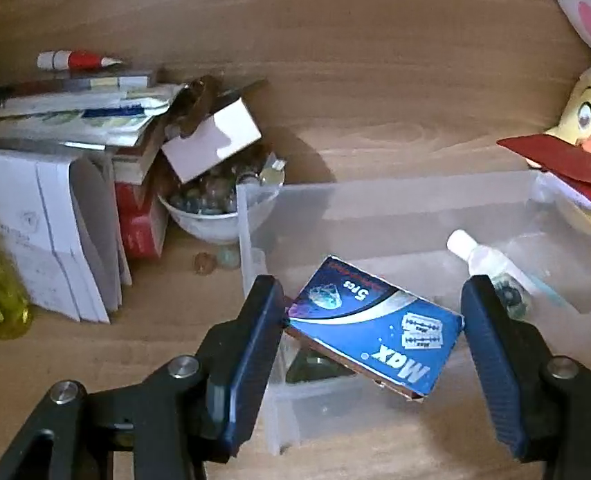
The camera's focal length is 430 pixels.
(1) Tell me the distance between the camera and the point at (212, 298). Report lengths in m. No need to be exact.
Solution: 0.32 m
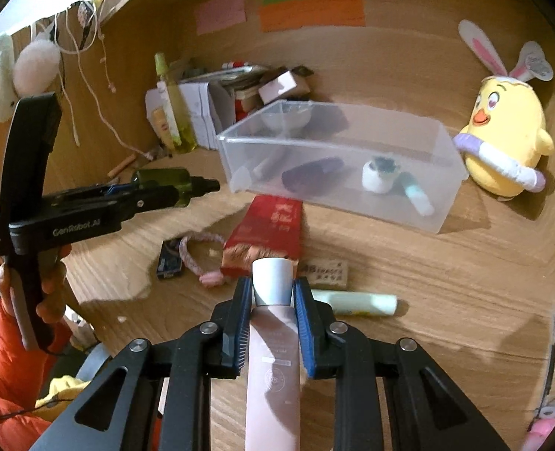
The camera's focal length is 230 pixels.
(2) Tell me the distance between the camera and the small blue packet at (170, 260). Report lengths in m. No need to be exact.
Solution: 0.21 m
